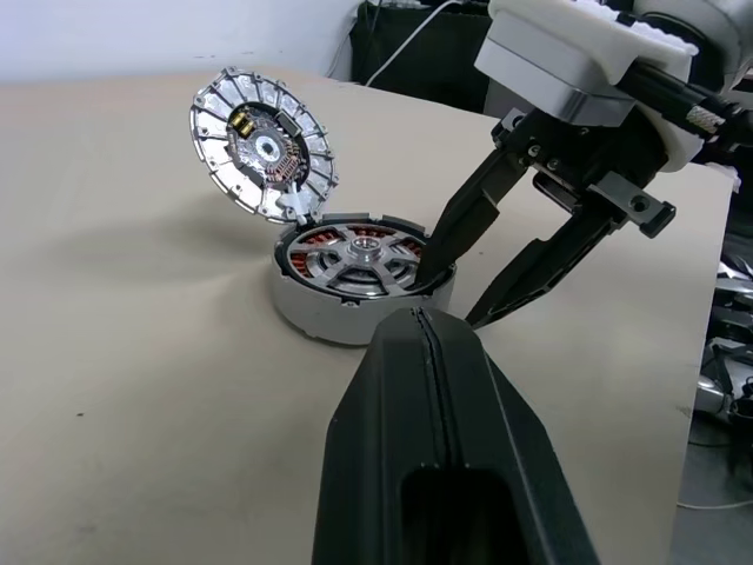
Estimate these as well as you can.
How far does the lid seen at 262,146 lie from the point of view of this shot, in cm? 24.9 centimetres
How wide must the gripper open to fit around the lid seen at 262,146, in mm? 82 millimetres
